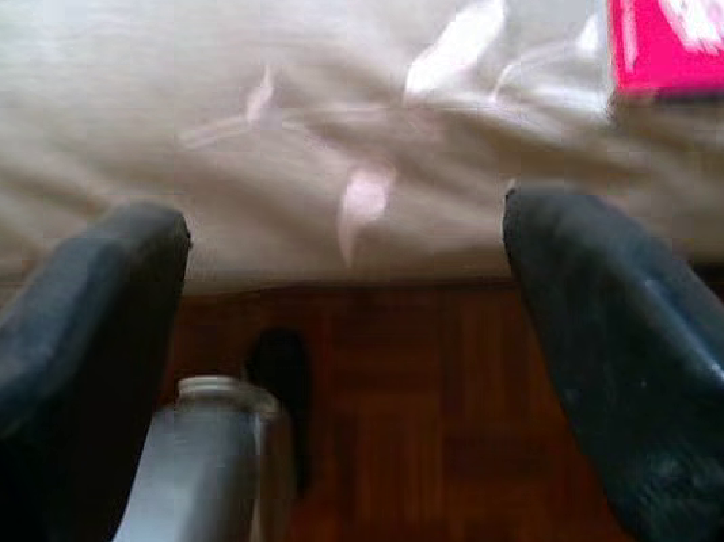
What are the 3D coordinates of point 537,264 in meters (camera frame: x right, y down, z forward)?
(0.028, -0.001, 0.086)

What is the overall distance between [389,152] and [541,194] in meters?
0.167

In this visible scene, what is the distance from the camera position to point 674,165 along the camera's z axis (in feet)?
0.828

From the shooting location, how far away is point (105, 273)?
0.216 feet

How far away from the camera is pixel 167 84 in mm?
239

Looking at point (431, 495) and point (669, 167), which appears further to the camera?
point (431, 495)

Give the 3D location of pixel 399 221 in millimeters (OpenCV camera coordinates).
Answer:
(18, -24, 266)

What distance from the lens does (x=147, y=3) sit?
0.767 feet

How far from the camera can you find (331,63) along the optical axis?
238 mm

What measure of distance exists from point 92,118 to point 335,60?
0.116m

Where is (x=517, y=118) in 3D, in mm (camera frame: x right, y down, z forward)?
(70, -69, 244)

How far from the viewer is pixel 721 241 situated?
0.271 m

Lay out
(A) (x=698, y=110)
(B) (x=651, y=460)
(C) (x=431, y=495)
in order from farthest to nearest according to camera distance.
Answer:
(C) (x=431, y=495)
(A) (x=698, y=110)
(B) (x=651, y=460)

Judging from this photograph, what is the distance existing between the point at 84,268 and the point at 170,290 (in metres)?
0.024

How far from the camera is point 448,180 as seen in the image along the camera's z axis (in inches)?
10.09

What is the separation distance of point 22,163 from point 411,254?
7.69 inches

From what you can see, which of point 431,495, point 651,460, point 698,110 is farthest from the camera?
point 431,495

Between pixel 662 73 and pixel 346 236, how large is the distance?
0.158 metres

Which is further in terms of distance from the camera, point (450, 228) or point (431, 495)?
point (431, 495)

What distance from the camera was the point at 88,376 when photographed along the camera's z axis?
60 mm

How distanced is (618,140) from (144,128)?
0.219 meters

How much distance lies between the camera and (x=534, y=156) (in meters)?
0.251

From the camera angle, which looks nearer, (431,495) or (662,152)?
(662,152)
